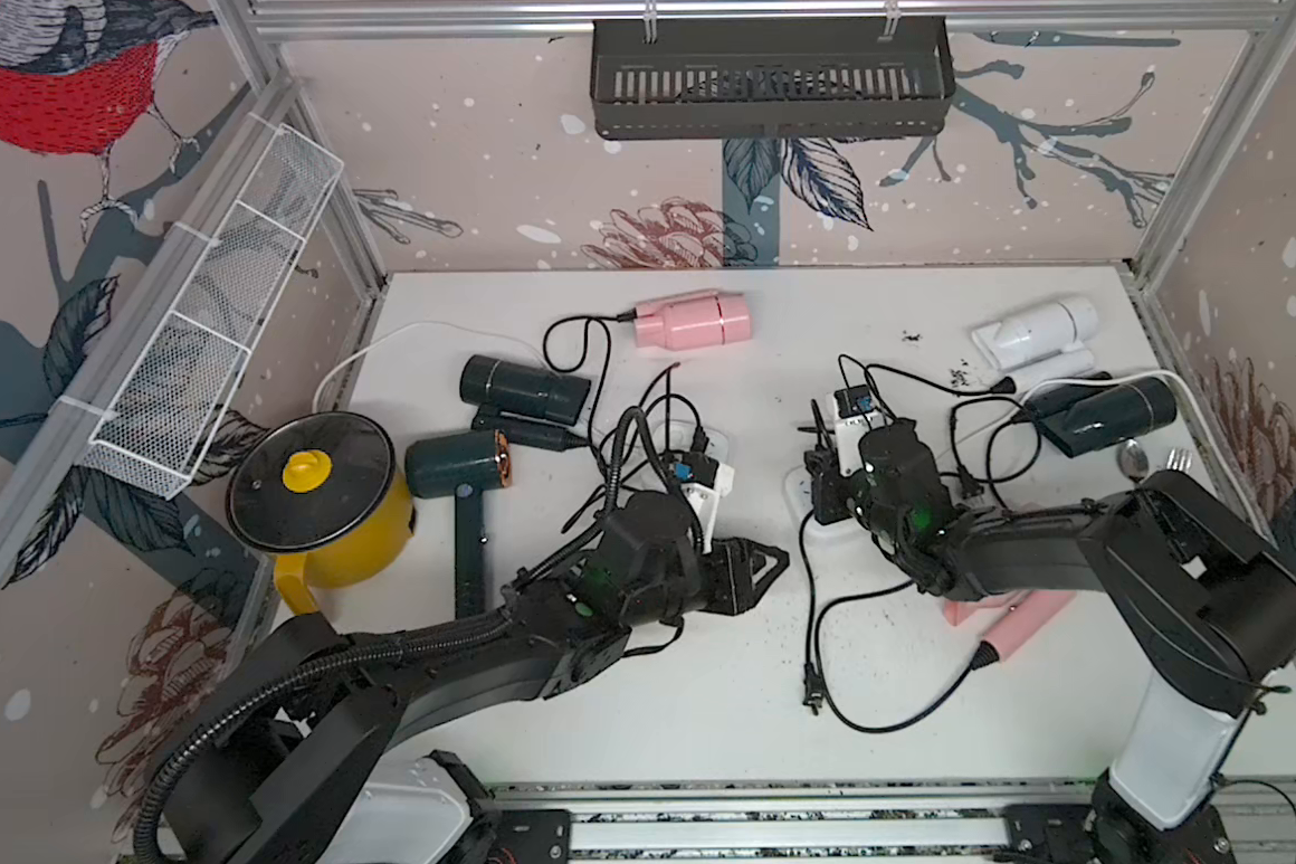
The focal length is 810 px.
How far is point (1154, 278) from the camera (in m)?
1.26
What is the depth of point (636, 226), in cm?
122.1
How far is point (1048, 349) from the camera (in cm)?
109.6
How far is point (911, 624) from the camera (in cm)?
89.0
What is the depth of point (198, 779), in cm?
43.1
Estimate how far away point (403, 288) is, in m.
1.23
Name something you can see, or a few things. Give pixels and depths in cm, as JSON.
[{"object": "black cord of pink dryer", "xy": [623, 316], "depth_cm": 115.4}, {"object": "dark green folding hair dryer", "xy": [1085, 418], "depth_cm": 100.6}, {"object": "yellow pot with glass lid", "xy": [323, 489], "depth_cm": 85.2}, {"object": "white folding hair dryer", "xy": [1056, 340], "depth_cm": 109.2}, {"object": "pink folding hair dryer", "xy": [684, 320], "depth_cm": 110.0}, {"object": "dark green small hair dryer", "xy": [537, 409], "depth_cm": 102.3}]
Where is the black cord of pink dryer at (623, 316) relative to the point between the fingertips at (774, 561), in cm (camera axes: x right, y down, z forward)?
-19.1, -25.9, 32.5
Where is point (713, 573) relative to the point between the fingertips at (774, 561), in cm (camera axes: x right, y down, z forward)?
-6.2, -1.2, -8.4
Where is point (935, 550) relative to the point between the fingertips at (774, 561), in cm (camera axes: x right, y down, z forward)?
13.3, -4.2, -11.7
